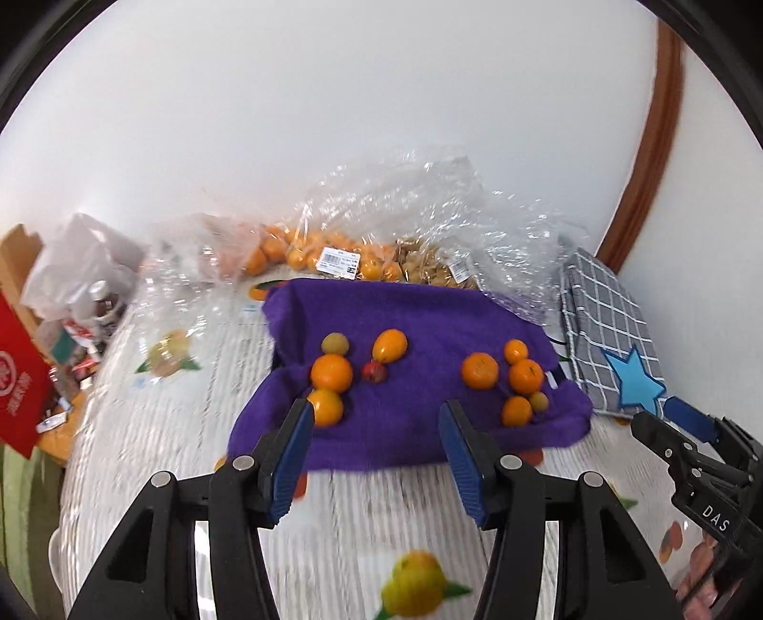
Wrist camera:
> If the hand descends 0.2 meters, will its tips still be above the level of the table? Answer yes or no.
No
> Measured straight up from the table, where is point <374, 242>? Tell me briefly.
It's 0.043 meters up.
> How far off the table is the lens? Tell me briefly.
It's 0.254 meters up.
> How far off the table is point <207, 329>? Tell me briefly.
Its height is 0.000 meters.
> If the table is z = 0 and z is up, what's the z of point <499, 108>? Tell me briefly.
It's 0.283 meters up.
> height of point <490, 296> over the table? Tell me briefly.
Its height is 0.040 meters.
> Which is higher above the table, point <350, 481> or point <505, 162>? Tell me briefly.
It's point <505, 162>.
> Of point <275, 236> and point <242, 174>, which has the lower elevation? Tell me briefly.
Point <275, 236> is lower.
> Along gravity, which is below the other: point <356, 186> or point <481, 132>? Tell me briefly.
It's point <356, 186>.
